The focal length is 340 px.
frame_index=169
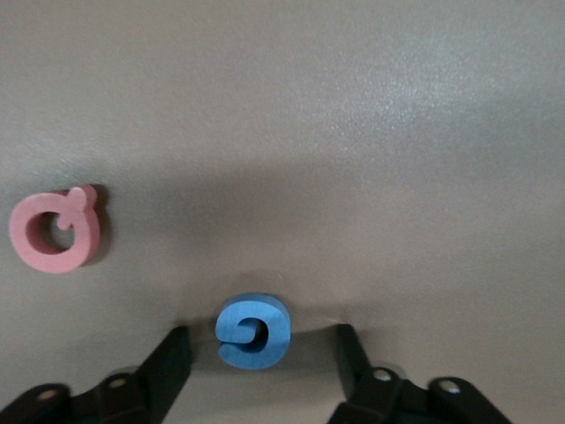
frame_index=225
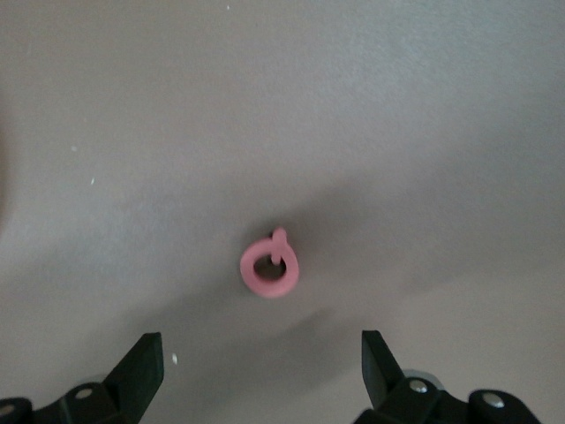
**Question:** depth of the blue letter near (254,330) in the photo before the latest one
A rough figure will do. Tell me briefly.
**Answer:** Approximately 14cm.

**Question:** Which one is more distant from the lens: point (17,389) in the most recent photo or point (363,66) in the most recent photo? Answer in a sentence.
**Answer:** I'd go with point (17,389) in the most recent photo.

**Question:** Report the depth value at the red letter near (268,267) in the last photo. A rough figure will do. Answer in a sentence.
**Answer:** I'd estimate 20cm.

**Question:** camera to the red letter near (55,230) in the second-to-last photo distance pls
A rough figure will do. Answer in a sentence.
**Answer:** I'd say 14cm.

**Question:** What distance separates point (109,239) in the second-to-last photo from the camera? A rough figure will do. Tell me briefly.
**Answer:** 14cm, roughly.

